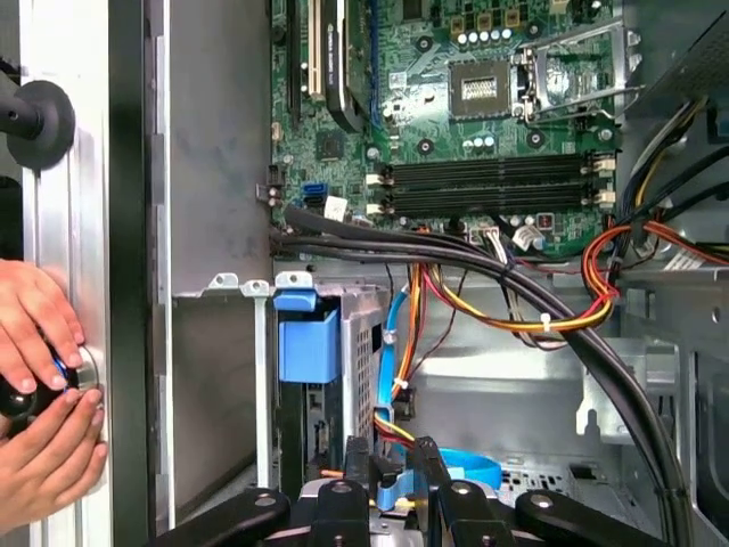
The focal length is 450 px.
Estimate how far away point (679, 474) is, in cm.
18.1
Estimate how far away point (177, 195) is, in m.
0.244
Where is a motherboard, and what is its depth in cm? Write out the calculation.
Position in the image: (451, 116)
Endpoints: (272, 118), (616, 128)
Apparent span = sqrt((616 - 272)**2 + (128 - 118)**2) = 344 px
Actual span ~ 24.4 cm
Depth = focal length * actual span / apparent span = 450 * 24.4 / 344 = 31.9 cm
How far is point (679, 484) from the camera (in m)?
0.180
